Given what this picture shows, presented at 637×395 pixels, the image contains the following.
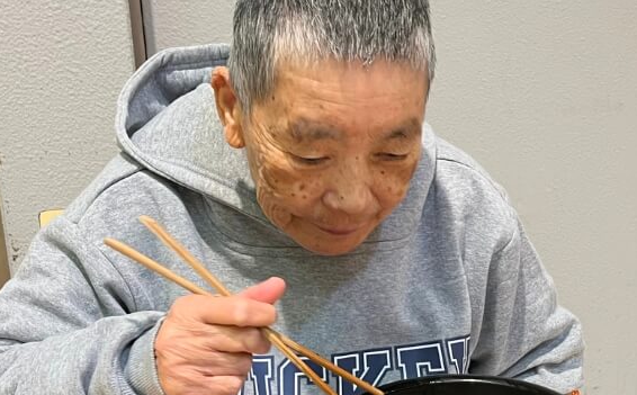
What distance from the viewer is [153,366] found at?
2.90 feet

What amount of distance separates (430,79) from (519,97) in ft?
3.79

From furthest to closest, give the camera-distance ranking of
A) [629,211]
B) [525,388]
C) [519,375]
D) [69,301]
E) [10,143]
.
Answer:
[629,211] → [10,143] → [519,375] → [69,301] → [525,388]

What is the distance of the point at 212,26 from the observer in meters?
1.93

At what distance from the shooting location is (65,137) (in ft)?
5.90

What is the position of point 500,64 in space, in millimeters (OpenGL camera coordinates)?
(430, 314, -2074)

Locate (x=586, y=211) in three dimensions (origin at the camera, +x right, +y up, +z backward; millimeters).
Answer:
(690, -33, -2209)

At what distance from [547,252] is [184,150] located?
1.28 metres

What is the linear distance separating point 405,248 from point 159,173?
36 cm

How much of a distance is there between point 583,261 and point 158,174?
1.38m

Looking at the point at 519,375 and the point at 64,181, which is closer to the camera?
the point at 519,375

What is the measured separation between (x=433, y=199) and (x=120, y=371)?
55 cm

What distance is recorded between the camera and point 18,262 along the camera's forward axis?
72.7 inches

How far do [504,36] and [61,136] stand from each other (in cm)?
101

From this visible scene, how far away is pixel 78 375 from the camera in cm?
94

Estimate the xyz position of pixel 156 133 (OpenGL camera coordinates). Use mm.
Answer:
(-223, 88, -1268)

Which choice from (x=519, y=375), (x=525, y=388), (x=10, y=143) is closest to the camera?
(x=525, y=388)

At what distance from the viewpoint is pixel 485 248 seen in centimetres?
128

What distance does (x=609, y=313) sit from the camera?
7.48 ft

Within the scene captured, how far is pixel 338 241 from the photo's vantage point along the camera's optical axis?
110cm

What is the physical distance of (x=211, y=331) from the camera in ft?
2.80

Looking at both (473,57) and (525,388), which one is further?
(473,57)

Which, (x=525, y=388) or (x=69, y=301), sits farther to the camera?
(x=69, y=301)
